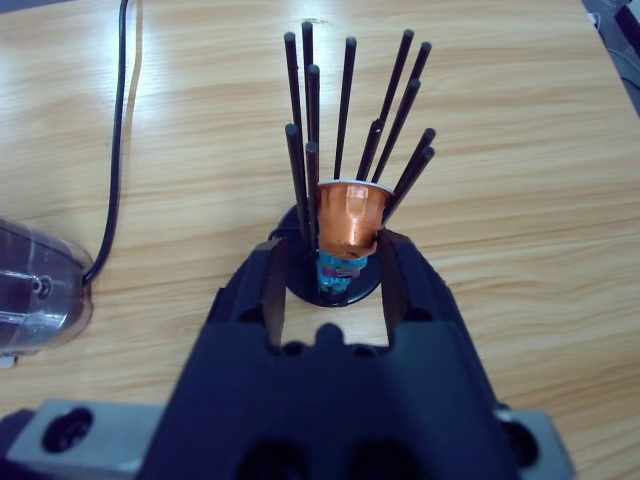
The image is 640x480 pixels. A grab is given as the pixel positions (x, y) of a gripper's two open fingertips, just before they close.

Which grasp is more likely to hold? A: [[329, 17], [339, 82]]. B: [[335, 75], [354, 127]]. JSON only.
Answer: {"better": "B", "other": "finger_hits_object"}

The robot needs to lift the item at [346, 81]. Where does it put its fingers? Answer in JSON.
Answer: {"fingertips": [[318, 105], [369, 105]]}

